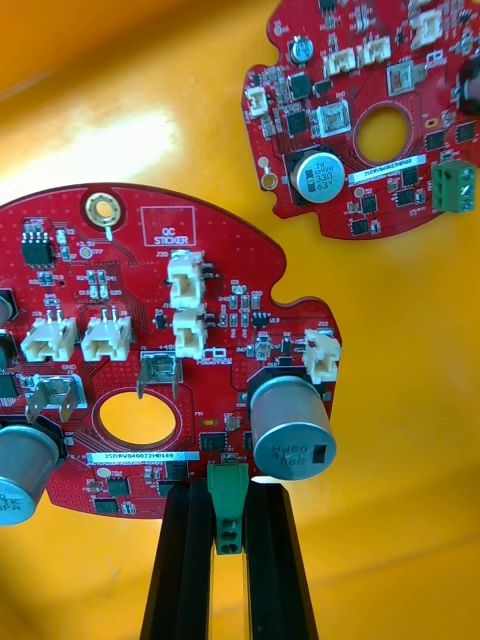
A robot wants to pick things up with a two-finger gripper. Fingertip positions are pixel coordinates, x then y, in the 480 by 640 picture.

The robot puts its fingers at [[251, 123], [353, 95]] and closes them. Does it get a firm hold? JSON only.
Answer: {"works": false, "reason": "misses"}

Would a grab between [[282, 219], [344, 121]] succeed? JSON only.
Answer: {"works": true}

